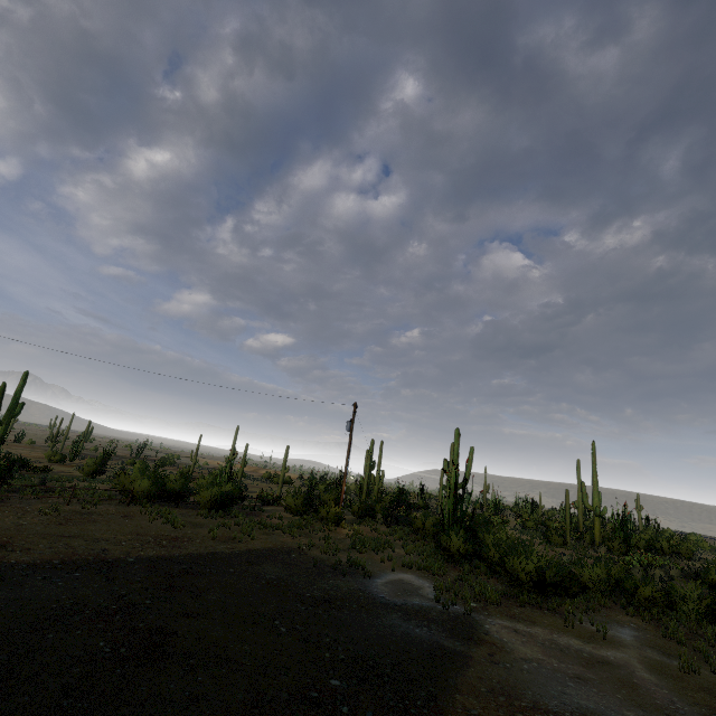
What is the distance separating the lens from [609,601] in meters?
15.7

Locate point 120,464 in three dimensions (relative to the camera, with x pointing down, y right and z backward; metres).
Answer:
(20.80, -46.28, -69.69)

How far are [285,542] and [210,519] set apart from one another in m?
4.58

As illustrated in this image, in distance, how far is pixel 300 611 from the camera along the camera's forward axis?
8859 millimetres

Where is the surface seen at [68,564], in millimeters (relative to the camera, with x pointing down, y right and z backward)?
(5315, -7447, -9219)

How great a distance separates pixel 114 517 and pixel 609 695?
1786 cm

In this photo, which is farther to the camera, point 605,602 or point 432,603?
point 605,602

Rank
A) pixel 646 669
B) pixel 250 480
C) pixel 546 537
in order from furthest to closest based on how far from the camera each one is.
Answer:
pixel 250 480 → pixel 546 537 → pixel 646 669

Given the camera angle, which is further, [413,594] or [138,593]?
[413,594]

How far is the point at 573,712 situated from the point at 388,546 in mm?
13404

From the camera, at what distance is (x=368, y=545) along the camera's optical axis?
1862cm

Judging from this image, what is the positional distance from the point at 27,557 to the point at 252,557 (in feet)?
21.3

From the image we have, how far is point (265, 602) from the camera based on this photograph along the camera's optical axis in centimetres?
905

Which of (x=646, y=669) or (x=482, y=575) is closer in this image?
(x=646, y=669)

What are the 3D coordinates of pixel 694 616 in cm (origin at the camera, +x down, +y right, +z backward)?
(1022, 1326, -1412)

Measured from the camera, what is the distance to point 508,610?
39.6 ft

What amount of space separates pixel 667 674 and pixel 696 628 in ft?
23.4

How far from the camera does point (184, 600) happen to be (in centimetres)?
835

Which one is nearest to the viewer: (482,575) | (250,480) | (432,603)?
(432,603)

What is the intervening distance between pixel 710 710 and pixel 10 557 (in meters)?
16.2

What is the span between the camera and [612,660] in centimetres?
923

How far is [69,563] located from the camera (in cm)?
930

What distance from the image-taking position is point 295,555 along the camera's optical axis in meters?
14.7
